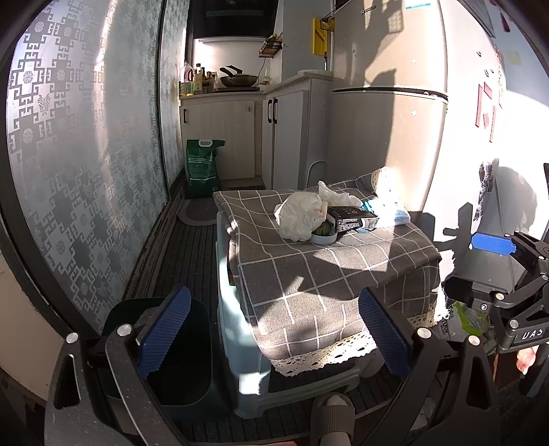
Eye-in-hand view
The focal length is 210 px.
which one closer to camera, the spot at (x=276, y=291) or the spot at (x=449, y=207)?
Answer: spot at (x=276, y=291)
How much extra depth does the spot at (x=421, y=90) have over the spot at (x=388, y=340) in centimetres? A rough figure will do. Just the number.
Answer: 15
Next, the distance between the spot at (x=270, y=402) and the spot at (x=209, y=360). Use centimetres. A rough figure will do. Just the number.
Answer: 24
